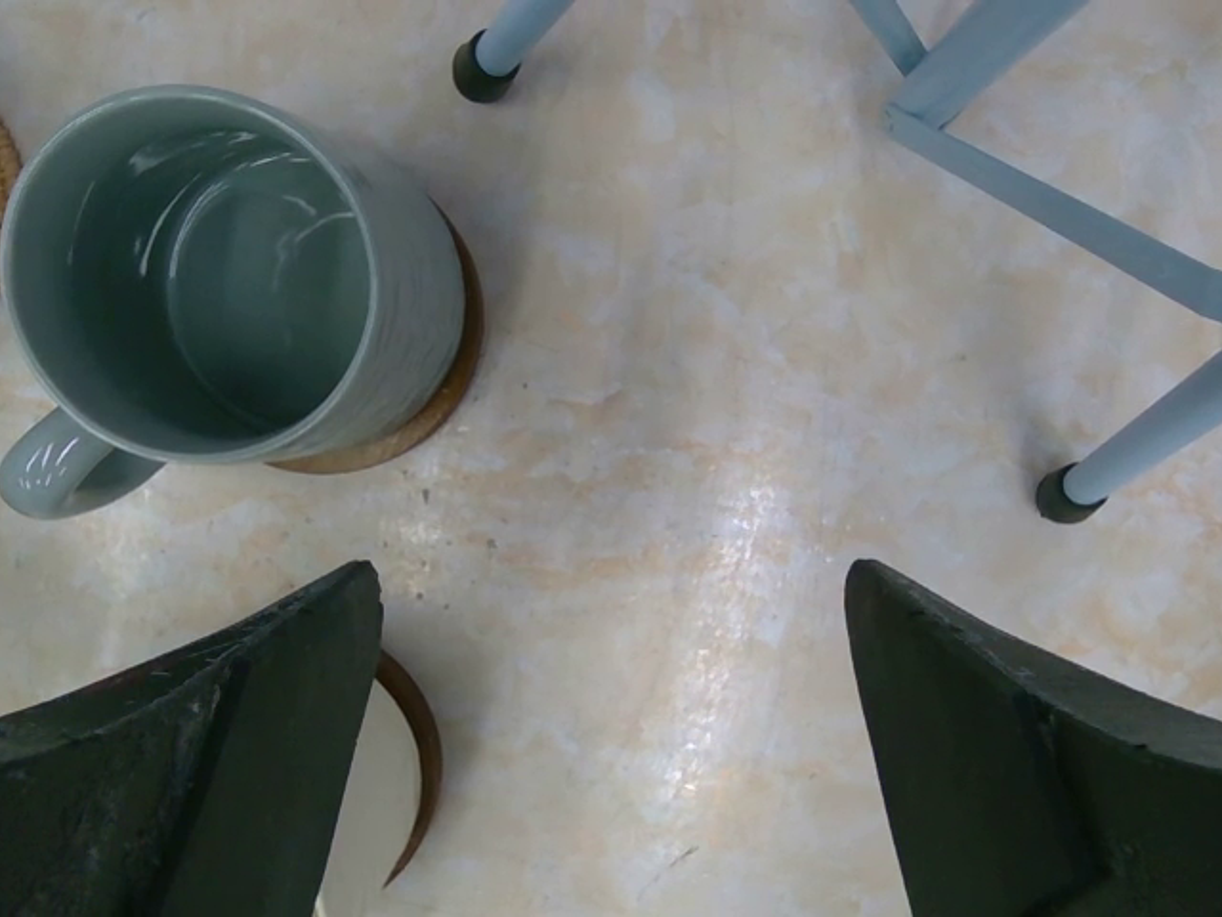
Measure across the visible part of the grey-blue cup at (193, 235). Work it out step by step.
Actual span ~ 8.8 cm
Opposite edges: (157, 87), (250, 461)
Span in pixels = sqrt((250 - 157)**2 + (461 - 87)**2) = 385 px
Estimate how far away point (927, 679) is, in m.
0.11
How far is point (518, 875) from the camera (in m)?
0.31
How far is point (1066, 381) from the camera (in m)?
0.30
